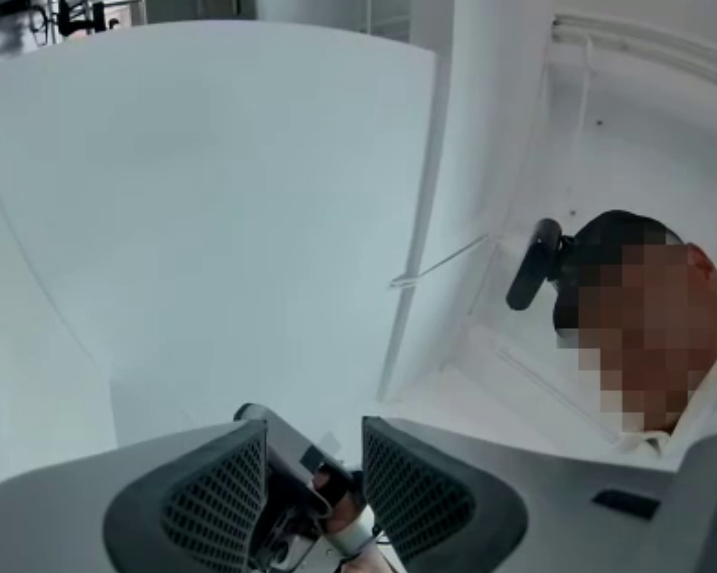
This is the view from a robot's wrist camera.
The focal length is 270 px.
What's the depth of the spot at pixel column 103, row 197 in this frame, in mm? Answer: 449
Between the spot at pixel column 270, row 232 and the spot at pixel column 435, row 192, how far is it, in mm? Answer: 796
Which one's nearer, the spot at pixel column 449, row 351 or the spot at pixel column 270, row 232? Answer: spot at pixel column 270, row 232
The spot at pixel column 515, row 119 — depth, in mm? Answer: 1475
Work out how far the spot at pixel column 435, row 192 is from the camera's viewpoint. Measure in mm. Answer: 1231
